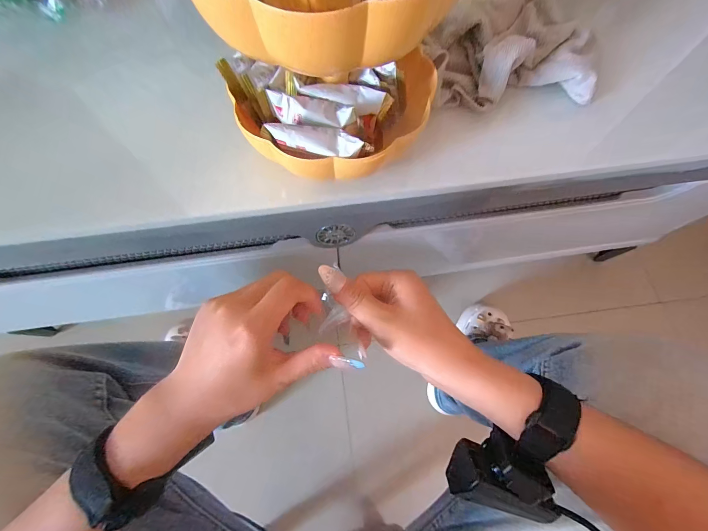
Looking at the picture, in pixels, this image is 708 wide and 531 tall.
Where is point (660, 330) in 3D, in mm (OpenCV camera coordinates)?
(766, 161, 782)

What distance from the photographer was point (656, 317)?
779 millimetres

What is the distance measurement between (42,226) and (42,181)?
0.192m

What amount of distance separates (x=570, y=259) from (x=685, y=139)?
316mm

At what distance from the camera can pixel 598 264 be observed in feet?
2.620

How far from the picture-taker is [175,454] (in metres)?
0.203

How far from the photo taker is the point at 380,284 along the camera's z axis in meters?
0.245

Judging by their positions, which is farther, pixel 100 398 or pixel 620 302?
pixel 620 302

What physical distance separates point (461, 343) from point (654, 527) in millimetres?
169

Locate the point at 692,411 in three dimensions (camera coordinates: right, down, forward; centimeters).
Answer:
(25.1, 10.8, 23.2)

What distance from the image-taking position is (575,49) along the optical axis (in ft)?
1.092

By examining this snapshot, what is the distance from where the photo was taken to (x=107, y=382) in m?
0.300

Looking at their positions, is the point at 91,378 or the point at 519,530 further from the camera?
the point at 91,378

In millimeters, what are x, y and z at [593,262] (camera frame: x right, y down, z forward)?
(612, -8, 800)

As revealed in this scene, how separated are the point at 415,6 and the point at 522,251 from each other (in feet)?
2.291

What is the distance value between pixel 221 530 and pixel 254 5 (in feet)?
1.343

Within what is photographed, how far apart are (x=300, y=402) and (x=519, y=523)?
1.654ft

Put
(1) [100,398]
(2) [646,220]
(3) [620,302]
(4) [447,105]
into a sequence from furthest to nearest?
(3) [620,302] > (2) [646,220] > (4) [447,105] > (1) [100,398]

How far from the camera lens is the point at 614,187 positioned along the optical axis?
42.7 centimetres

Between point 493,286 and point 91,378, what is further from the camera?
point 493,286

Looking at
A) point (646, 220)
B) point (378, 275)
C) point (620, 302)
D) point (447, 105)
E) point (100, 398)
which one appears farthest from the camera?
point (620, 302)

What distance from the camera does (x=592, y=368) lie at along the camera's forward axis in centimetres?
29.2

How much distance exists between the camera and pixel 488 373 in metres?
0.207
